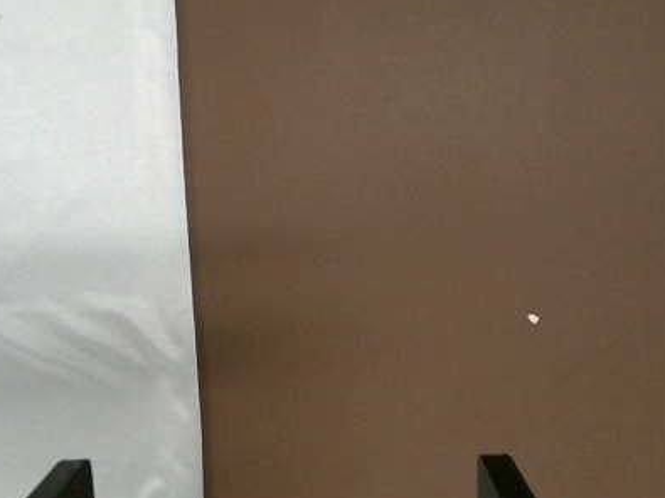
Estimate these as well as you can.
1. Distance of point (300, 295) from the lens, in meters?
It's about 0.571 m away.
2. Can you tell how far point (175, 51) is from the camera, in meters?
About 0.537 m.
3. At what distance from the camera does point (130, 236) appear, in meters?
Depth: 0.559 m.
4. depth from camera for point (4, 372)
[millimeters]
Close to 574 mm.
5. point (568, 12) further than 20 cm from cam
Yes
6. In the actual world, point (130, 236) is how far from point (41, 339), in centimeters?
About 12.2 cm, straight-line.
